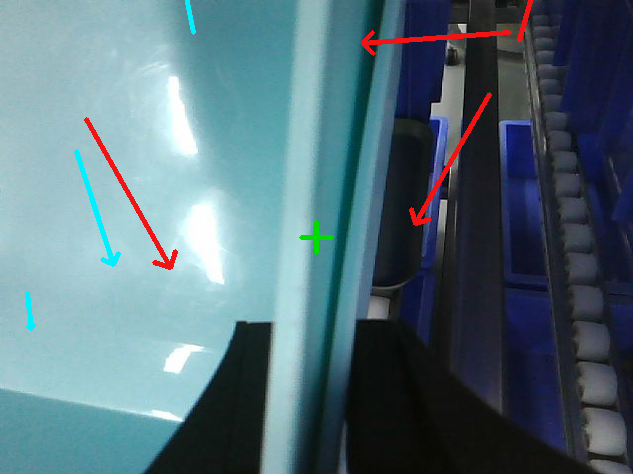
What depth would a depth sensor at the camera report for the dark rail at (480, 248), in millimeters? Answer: The depth is 389 mm.
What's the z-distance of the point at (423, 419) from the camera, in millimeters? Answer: 74 mm from the camera.
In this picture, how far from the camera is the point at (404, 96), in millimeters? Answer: Roughly 519 mm from the viewpoint.
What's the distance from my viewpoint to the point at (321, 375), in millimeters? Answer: The depth is 89 mm.
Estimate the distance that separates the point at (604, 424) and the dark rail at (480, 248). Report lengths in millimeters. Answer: Estimated: 144 mm.
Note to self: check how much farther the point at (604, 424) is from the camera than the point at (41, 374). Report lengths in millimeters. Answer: About 112 mm further away.
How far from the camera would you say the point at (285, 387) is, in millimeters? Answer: 77 mm, roughly.
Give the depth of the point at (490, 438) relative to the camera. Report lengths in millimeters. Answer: I'd estimate 68 mm.
